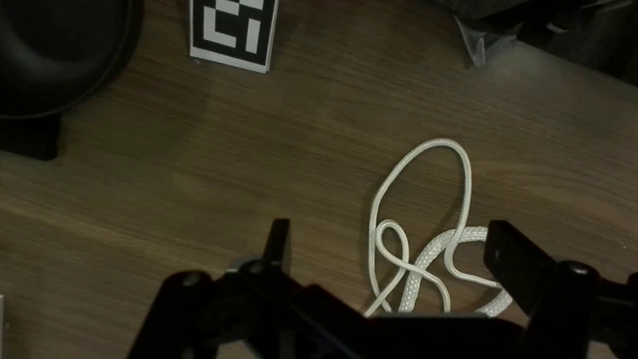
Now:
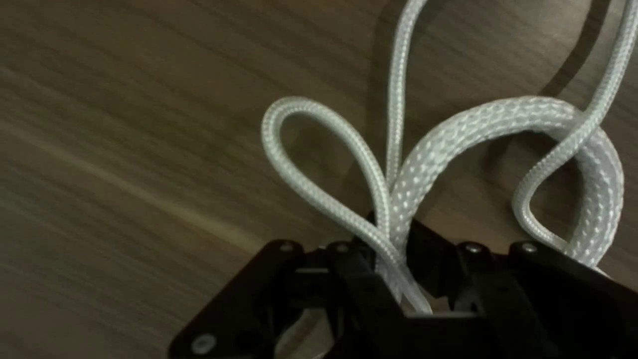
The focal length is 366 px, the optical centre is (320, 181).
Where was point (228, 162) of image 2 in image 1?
[304, 264]
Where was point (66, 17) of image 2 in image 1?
[230, 220]
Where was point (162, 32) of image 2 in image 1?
[270, 218]
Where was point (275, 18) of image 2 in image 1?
[316, 205]
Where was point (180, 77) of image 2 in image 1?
hidden
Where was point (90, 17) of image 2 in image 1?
[240, 218]
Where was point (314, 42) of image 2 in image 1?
[334, 211]
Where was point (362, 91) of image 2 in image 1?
[358, 226]
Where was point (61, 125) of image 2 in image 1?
[229, 262]
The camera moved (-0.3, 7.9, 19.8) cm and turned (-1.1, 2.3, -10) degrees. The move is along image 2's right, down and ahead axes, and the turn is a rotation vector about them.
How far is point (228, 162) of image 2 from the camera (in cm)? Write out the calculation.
Same point in image 1: (304, 264)
Lens distortion: small
With the camera's turn undone = (304, 264) rotated by (1.1, -2.3, 10) degrees = (276, 252)
Shift in y = 252 - 162 = 90 px
Pixels from centre = 252 - 181 = 71 px
Depth = (focal length * move down - pixels from centre * move ahead) / shift = (366 * 7.9 - 71 * 19.8) / 90 = (2891.4 - 1405.8) / 90 = 1485.6 / 90 = 16.5 cm
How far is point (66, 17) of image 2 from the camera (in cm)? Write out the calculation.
Same point in image 1: (230, 220)
Lens distortion: small
With the camera's turn undone = (230, 220) rotated by (1.1, -2.3, 10) degrees = (210, 196)
Shift in y = 196 - 17 = 179 px
Pixels from centre = 196 - 181 = 15 px
Depth = (focal length * move down - pixels from centre * move ahead) / shift = (366 * 7.9 - 15 * 19.8) / 179 = (2891.4 - 297) / 179 = 2594.4 / 179 = 14.5 cm
